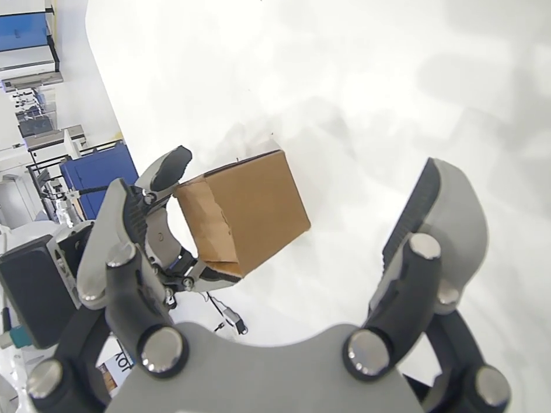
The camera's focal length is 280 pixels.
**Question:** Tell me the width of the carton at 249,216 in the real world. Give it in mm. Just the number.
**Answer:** 106

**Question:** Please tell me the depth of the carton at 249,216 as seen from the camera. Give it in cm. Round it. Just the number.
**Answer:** 23

